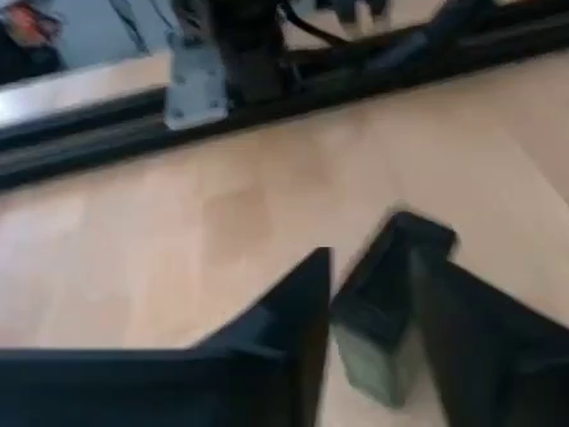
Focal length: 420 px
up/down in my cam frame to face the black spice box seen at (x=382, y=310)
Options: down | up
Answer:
down
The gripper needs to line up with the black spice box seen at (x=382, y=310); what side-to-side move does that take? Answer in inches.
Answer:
0.3 inches right
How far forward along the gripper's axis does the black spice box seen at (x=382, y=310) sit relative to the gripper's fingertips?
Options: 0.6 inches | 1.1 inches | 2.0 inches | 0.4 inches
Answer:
1.1 inches
